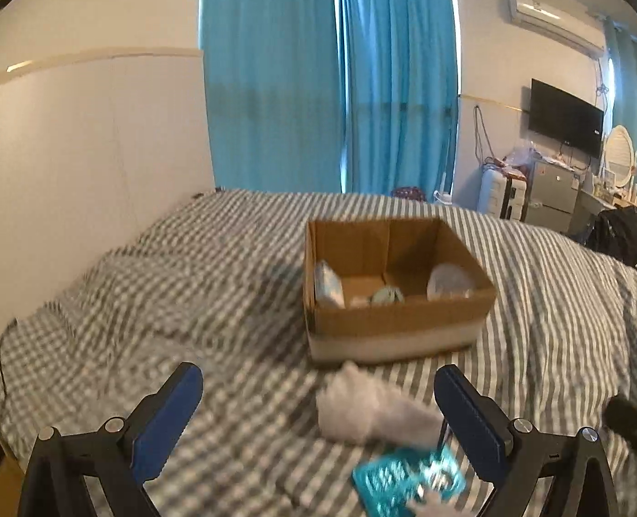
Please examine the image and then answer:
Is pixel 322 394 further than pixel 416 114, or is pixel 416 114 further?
pixel 416 114

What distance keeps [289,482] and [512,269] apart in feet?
1.616

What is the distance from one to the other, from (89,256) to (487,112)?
2407 millimetres

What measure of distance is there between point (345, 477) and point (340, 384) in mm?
90

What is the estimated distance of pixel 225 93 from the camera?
896mm

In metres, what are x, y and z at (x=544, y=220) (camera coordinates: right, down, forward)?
(1.563, -0.309, 1.478)

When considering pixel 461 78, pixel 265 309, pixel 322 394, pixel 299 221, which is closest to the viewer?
pixel 322 394

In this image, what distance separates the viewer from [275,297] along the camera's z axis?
41.1 cm

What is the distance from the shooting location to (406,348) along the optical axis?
0.294 m

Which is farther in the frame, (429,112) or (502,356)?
(429,112)

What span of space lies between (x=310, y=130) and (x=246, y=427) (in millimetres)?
1681

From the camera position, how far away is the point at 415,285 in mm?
435

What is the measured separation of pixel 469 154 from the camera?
1864 millimetres

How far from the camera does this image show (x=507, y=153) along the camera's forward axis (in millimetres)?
1711

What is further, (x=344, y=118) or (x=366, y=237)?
(x=344, y=118)

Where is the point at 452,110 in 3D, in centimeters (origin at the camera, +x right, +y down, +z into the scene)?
(104.8, -119.4, 182.5)

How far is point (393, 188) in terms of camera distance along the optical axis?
2331 millimetres

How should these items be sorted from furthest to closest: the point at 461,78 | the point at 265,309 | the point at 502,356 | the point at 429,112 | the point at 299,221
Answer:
the point at 429,112, the point at 461,78, the point at 299,221, the point at 265,309, the point at 502,356

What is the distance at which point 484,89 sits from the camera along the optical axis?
62.16 inches

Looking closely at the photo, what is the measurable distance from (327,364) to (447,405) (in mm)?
234

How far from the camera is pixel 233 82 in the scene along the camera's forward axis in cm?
91.2

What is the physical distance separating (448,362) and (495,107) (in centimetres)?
217.6

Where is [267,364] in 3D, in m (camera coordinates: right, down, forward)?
(-0.059, 0.123, 0.309)
